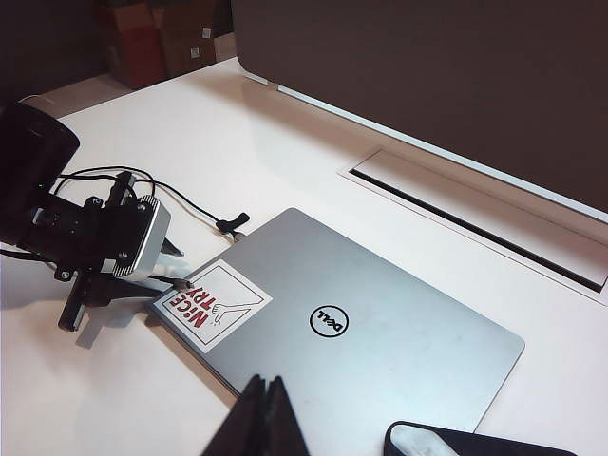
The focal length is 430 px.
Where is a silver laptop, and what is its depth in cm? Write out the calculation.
Position in the image: (370, 349)
Endpoints: (198, 270), (474, 429)
Span in the image = √((474 - 198)² + (429 - 270)²) = 319 px
Real span ≈ 32.0 cm
Distance = focal length · real span / span in the image = 430 · 32.0 / 319 = 43.1 cm
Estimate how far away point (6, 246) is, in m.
0.548
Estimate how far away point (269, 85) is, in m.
0.944
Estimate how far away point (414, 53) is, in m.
0.645
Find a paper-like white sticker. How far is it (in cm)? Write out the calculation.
Position in the image: (222, 299)
Endpoints: (178, 329), (244, 276)
Span in the image = √((244 - 178)² + (329 - 276)²) = 85 px
Real span ≈ 9.1 cm
Distance = focal length · real span / span in the image = 430 · 9.1 / 85 = 46.0 cm
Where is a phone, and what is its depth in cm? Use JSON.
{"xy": [408, 439], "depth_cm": 34.9}
